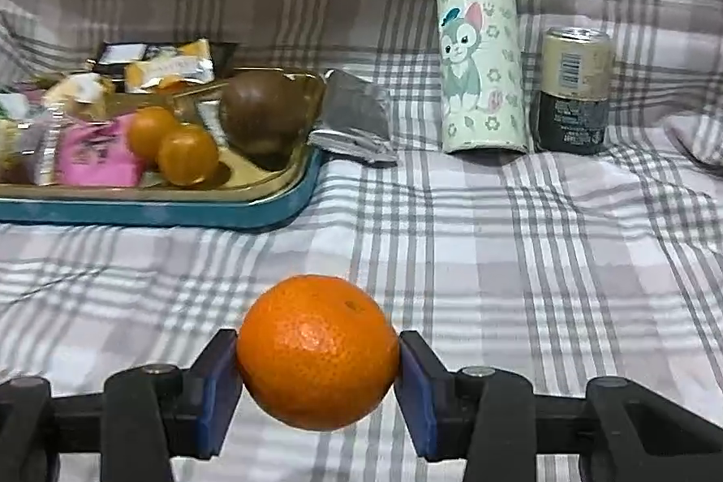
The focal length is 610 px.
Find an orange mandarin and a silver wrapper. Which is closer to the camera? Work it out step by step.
Orange mandarin: at (317, 354), depth ≈ 12.1 cm
Silver wrapper: at (354, 122), depth ≈ 44.3 cm
Comparison: 12.1 < 44.3
Closer: orange mandarin
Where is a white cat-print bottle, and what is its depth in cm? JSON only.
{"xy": [479, 53], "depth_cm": 42.3}
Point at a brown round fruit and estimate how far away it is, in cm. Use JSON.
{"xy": [263, 106], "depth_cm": 40.0}
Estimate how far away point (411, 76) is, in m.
0.515
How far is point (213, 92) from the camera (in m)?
0.479
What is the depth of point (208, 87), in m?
0.479
